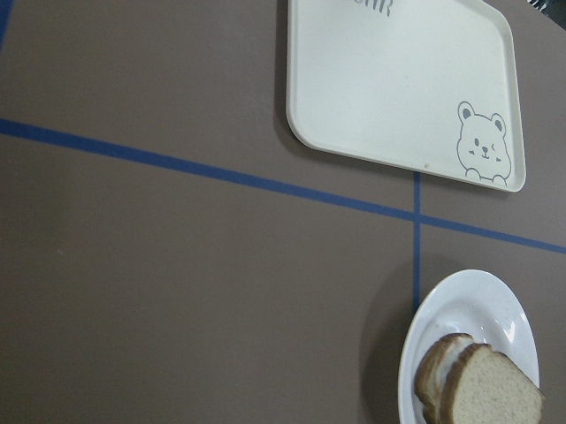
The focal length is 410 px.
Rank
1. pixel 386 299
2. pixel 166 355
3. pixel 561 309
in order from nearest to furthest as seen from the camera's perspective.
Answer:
1. pixel 166 355
2. pixel 386 299
3. pixel 561 309

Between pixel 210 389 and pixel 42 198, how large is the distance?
18.2cm

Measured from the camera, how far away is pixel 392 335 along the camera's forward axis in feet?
1.338

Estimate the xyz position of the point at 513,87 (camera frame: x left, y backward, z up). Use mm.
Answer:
(-324, -575, 178)

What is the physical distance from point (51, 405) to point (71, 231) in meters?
0.111

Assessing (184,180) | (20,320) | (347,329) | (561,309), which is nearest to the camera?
(20,320)

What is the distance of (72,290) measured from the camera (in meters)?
0.273

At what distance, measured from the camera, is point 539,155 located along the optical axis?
0.598 meters

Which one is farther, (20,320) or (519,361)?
(519,361)

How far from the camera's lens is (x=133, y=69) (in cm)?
31.5

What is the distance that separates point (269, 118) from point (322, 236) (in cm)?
11.8

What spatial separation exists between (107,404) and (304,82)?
0.311 meters

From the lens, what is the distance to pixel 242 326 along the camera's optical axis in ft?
1.082

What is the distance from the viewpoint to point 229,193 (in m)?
0.340

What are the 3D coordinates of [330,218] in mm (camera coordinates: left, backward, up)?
(-45, -389, -5)

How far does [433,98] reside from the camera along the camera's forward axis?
1.592 ft

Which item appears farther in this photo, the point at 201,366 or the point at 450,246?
the point at 450,246

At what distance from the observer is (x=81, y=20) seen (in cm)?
30.1

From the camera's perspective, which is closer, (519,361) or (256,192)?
(256,192)

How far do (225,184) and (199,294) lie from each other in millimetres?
91

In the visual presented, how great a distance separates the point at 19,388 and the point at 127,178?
0.150 meters

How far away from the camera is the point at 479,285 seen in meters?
0.438

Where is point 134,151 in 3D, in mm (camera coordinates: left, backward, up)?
(111, -306, 47)
